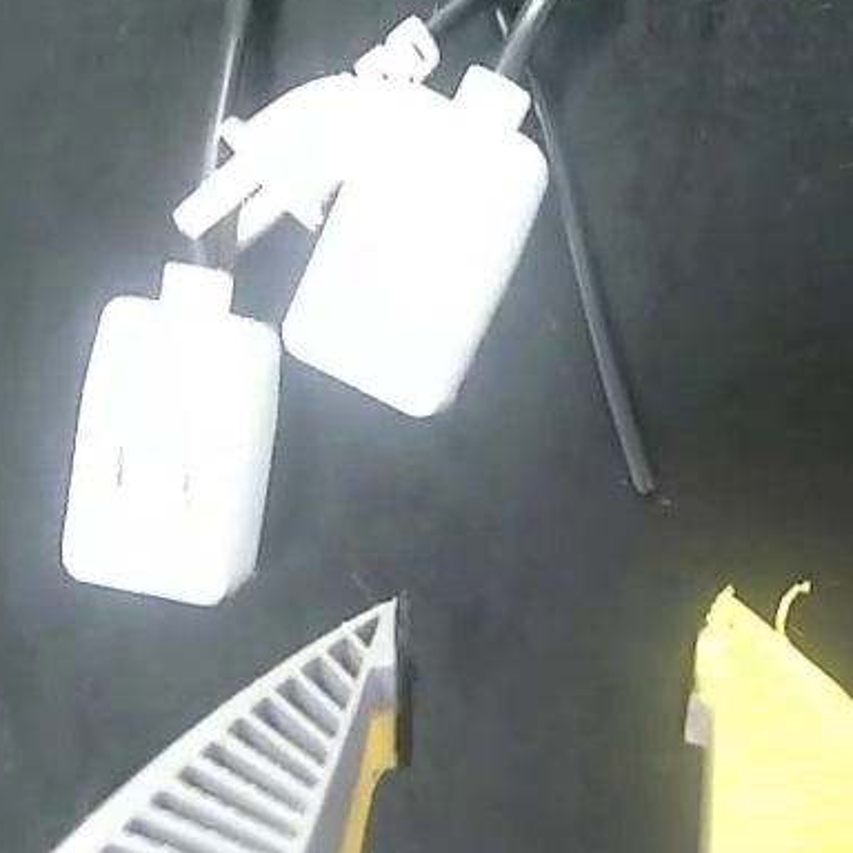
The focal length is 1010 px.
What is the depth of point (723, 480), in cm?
17.5
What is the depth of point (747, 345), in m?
0.172
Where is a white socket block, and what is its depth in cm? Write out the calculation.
Location: (174, 438)
Endpoints: (153, 593), (199, 268)
Span in pixels = sqrt((199 - 153)^2 + (593 - 268)^2) = 328 px
True span ≈ 5.5 cm
Distance = focal length * true span / span in pixels = 1010 * 5.5 / 328 = 16.9 cm
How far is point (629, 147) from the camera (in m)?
0.169
